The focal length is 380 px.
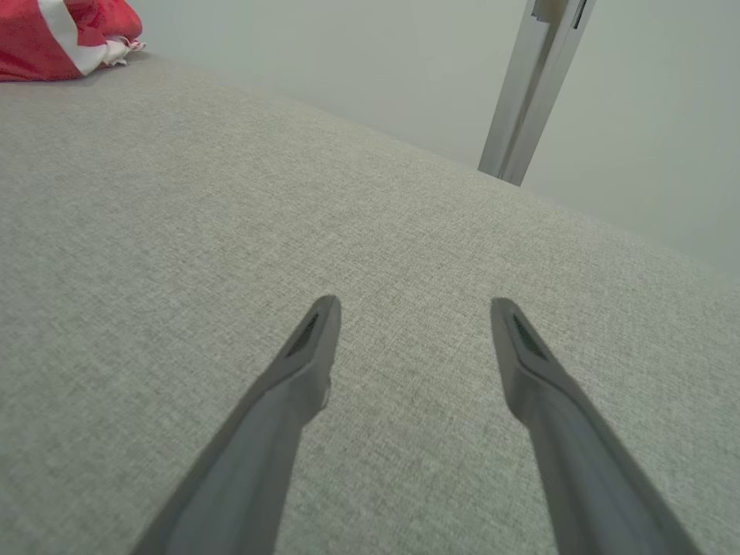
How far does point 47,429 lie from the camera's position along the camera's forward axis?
12.1cm

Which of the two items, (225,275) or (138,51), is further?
(138,51)

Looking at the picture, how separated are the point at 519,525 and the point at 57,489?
0.13 meters

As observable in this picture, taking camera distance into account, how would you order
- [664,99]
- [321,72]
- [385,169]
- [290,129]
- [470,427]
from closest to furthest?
[470,427], [385,169], [290,129], [664,99], [321,72]

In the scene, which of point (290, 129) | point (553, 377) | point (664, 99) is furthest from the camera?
point (664, 99)

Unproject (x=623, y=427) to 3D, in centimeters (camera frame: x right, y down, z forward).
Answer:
(9.6, 5.7, 13.6)

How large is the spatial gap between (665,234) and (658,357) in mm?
465

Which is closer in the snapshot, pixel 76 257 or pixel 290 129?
pixel 76 257

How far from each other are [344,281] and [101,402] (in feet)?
0.32

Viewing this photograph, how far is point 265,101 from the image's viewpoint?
0.38 meters

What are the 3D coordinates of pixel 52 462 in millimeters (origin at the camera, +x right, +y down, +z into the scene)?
(-92, 54, 115)

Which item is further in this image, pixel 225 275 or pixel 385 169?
pixel 385 169

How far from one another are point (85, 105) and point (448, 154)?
0.49 m

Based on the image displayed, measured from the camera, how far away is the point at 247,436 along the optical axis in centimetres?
6.9

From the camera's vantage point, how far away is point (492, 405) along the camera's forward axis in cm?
13.8

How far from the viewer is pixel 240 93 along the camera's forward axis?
38.2 cm

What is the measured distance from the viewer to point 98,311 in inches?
6.10

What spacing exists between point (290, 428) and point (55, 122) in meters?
0.31

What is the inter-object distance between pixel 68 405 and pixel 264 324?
0.216 feet

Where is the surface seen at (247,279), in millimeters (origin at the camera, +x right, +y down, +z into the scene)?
(-53, 1, 174)

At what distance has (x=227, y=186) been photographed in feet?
0.76

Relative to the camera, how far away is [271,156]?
0.27 m

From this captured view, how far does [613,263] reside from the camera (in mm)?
225
